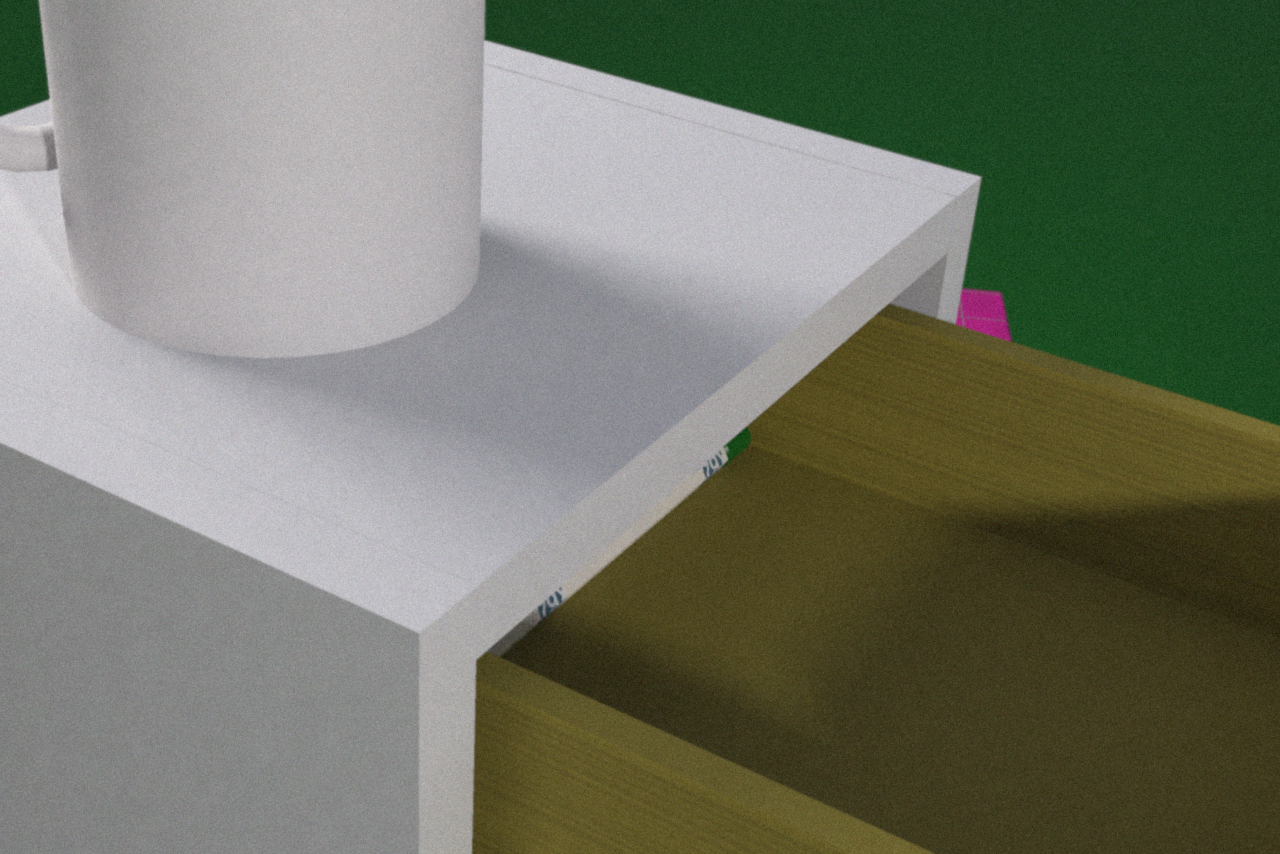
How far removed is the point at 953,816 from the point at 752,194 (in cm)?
16.3

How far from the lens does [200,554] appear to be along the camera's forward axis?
30.8 cm

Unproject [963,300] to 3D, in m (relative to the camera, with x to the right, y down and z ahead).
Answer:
(0.256, -0.100, 1.400)

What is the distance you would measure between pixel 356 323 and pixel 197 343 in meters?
0.032

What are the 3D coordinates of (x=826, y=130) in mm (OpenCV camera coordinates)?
(403, -641, 3833)

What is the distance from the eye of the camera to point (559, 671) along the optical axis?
1.341 ft

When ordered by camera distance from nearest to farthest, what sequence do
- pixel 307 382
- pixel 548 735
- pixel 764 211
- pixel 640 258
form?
1. pixel 548 735
2. pixel 307 382
3. pixel 640 258
4. pixel 764 211

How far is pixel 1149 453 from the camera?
1.430 ft

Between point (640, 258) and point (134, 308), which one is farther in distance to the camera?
point (640, 258)

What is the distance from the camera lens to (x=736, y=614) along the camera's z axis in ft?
1.417

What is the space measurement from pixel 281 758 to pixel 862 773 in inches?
5.18

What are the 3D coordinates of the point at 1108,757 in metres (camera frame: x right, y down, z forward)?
(0.105, 0.074, 0.395)

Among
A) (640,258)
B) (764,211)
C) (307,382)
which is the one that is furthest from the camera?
(764,211)

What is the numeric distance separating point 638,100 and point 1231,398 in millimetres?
2605

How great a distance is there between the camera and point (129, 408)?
34.0 cm

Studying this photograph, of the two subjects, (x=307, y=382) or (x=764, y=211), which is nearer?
(x=307, y=382)

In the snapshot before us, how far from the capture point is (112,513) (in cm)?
31.7

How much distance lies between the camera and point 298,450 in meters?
0.331

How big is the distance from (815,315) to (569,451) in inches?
3.30

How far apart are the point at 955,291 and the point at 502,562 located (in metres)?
0.214

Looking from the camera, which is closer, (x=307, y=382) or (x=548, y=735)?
(x=548, y=735)

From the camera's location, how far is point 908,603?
440mm

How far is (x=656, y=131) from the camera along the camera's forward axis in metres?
0.480
